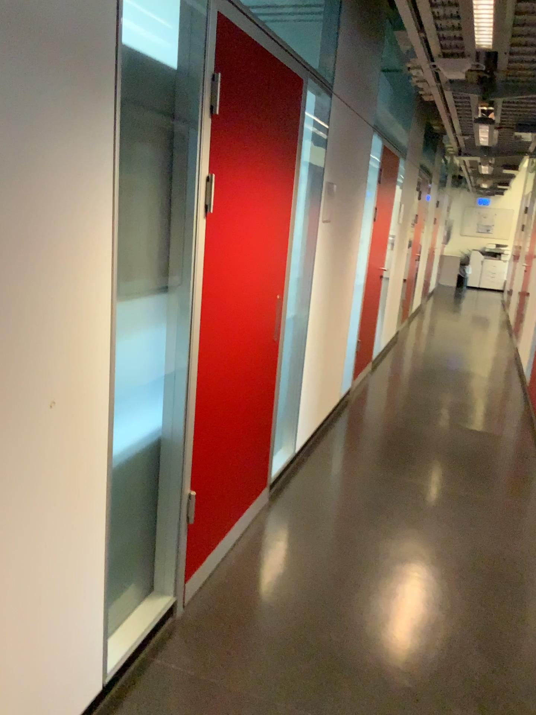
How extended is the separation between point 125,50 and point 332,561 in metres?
2.19

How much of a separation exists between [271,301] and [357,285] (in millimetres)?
2076

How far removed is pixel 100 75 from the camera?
134 cm

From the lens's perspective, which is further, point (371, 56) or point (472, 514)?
point (371, 56)

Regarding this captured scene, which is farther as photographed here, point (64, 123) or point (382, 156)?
point (382, 156)

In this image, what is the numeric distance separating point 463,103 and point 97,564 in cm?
383

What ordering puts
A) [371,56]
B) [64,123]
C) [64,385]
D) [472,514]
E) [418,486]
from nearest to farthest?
[64,123] → [64,385] → [472,514] → [418,486] → [371,56]

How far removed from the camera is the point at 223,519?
2.60 meters

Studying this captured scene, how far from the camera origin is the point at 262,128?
2346mm

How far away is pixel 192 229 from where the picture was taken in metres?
1.91

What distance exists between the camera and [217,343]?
2258mm

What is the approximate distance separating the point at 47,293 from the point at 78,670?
107 centimetres

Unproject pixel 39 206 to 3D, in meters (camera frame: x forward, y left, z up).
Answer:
(1.21, 0.46, 0.29)

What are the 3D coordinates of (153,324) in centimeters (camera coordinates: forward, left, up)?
(197, 38, 9)

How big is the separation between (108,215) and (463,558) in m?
2.30

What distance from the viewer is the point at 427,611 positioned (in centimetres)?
240

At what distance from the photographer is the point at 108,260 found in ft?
4.91

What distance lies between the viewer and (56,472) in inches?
55.4

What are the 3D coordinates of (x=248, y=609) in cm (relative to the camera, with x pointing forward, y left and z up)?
(233, 7, -102)

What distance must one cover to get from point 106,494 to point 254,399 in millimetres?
1206

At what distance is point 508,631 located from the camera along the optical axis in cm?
233

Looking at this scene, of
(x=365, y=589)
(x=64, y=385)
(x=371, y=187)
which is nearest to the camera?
(x=64, y=385)

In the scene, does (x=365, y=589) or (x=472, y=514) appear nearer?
(x=365, y=589)
